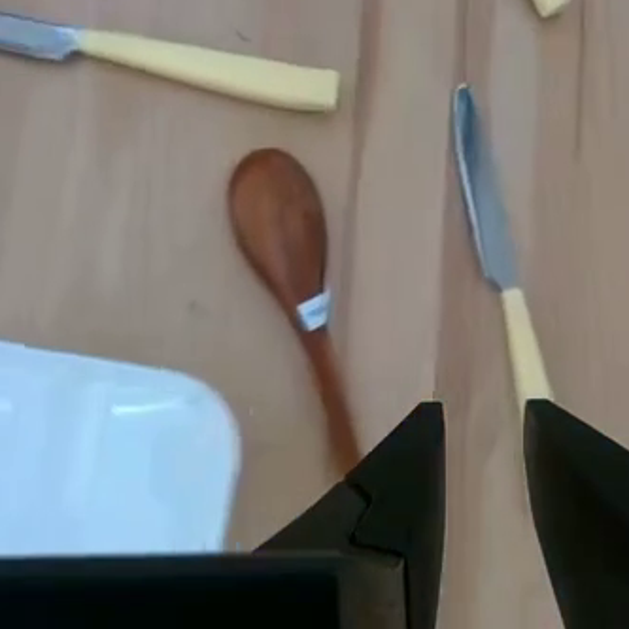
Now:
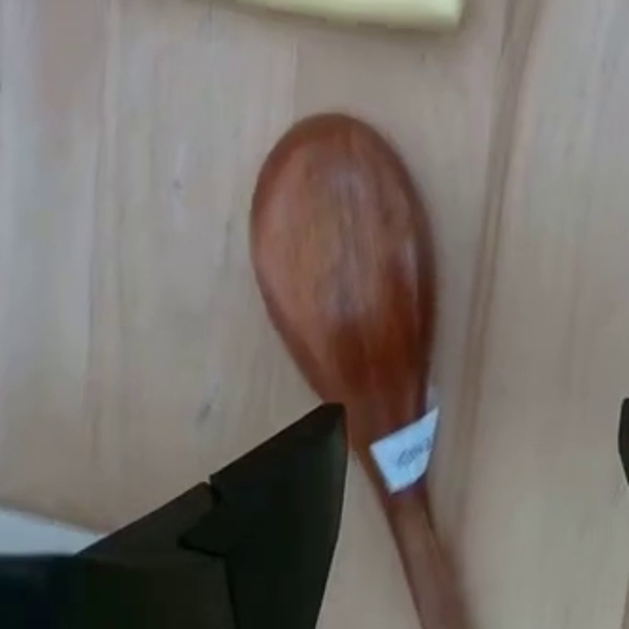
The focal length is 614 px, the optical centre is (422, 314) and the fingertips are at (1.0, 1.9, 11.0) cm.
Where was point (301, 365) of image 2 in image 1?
[255, 269]
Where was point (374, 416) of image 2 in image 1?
[298, 291]
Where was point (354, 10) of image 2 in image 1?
[282, 101]
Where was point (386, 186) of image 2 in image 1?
[301, 181]
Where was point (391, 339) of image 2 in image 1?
[307, 251]
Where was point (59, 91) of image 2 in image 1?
[113, 131]
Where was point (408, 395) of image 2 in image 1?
[315, 279]
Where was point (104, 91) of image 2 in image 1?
[140, 132]
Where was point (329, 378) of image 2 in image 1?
[273, 275]
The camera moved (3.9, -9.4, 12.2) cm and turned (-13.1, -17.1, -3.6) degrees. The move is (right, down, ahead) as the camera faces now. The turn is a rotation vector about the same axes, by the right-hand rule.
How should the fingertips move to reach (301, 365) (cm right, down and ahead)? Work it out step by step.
Same point in image 1: (255, 269)
Lens distortion: small
With the camera's turn undone = (255, 269) rotated by (13.1, 17.1, 3.6) degrees = (447, 121)
Parallax in y = 121 - 365 = -244 px
Pixels from centre = 121 - 314 = -193 px
Depth = (focal length * move down - pixels from centre * move ahead) / parallax = (614 * (-9.4) - (-193) * 12.2) / (-244) = (-5771.6 - (-2354.6)) / (-244) = -3417 / (-244) = 14.0 cm
Right of the camera = (x - centre x) * depth / focal length = (301 - 422) * 14.0 / 614 = -2.8 cm
Down from the camera = (y - centre y) * depth / focal length = (365 - 314) * 14.0 / 614 = 1.2 cm
From the fingertips = (right, down, depth) - fingertips = (-2.8, 1.2, 14.0) - (1.0, 1.9, 11.0) = (-3.8, -0.7, 3.0) cm
Between the fingers? no
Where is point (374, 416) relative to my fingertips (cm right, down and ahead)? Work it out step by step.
Same point in image 1: (298, 291)
Lens distortion: small
With the camera's turn undone = (298, 291) rotated by (13.1, 17.1, 3.6) degrees = (489, 145)
Parallax in y = 145 - 416 = -271 px
Pixels from centre = 145 - 314 = -169 px
Depth = (focal length * move down - pixels from centre * move ahead) / parallax = (614 * (-9.4) - (-169) * 12.2) / (-271) = (-5771.6 - (-2061.8)) / (-271) = -3709.8 / (-271) = 13.7 cm
Right of the camera = (x - centre x) * depth / focal length = (374 - 422) * 13.7 / 614 = -1.1 cm
Down from the camera = (y - centre y) * depth / focal length = (416 - 314) * 13.7 / 614 = 2.3 cm
From the fingertips = (right, down, depth) - fingertips = (-1.1, 2.3, 13.7) - (1.0, 1.9, 11.0) = (-2.1, 0.4, 2.7) cm
Between the fingers? no
